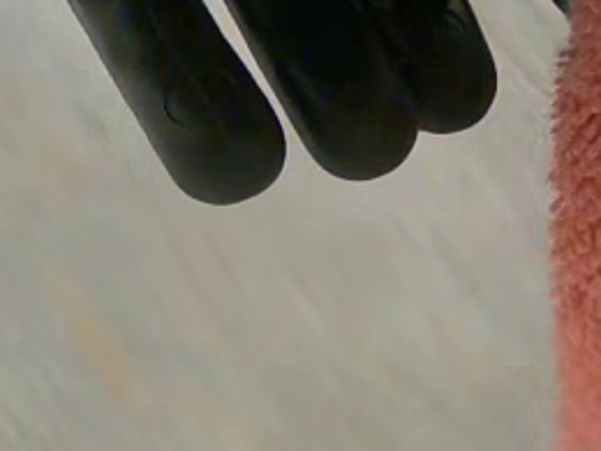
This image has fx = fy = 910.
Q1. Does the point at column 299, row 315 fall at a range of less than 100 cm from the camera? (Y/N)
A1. Y

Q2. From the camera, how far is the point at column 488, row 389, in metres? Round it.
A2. Close to 0.56 m.

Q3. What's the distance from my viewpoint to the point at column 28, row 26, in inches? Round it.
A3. Depth: 28 in.

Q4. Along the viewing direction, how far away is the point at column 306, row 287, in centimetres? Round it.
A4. 60 cm.

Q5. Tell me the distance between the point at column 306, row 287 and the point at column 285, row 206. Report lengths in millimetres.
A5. They're about 58 mm apart.

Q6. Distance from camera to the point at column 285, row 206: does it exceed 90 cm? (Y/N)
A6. N

